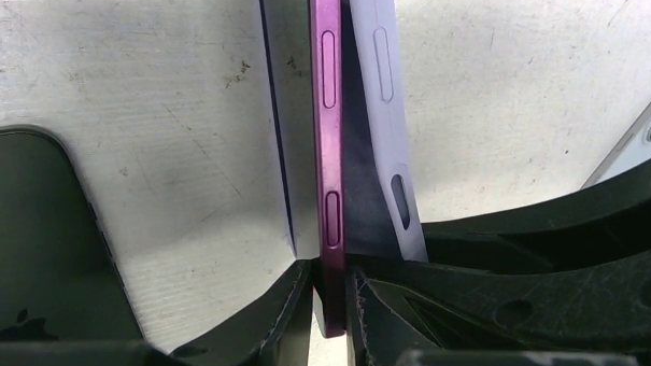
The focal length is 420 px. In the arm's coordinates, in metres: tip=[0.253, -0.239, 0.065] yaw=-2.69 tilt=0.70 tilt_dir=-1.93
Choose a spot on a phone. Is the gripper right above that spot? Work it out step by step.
Phone: at (60, 282)
Spot straight below the gripper: (328, 272)
Error right in the picture: about -0.083 m
Error up in the picture: about -0.006 m
Picture right, in the arm's axes = (cos(yaw), sin(yaw)) = (cos(-2.69), sin(-2.69)) = (-0.900, -0.436)
Picture up, in the arm's axes = (-sin(yaw), cos(yaw)) = (0.436, -0.900)
Move = error right * picture right + error up * picture up = -0.083 * (-0.900, -0.436) + (-0.006) * (0.436, -0.900) = (0.072, 0.042) m
Target = tip + move = (0.253, -0.239) + (0.072, 0.042) = (0.325, -0.197) m
Distance to move = sqrt(0.072^2 + 0.042^2) = 0.083 m
Lined up (within 0.02 m)? 0.083 >= 0.02, so no
